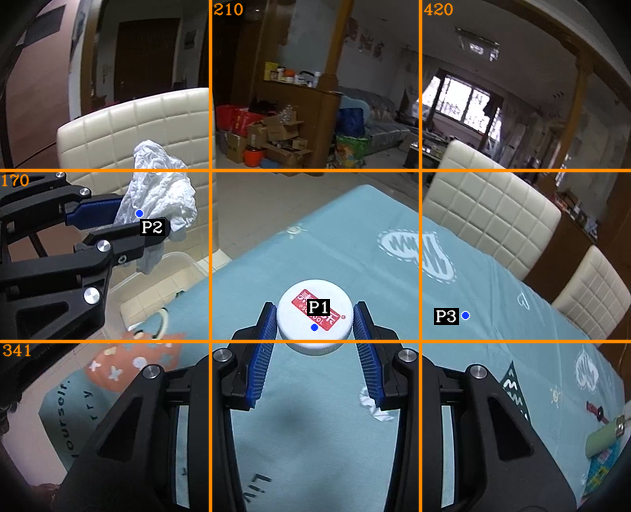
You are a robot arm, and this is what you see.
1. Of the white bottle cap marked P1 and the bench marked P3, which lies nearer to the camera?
the white bottle cap
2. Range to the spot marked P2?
109 millimetres
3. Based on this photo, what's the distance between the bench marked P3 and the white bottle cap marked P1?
341 millimetres
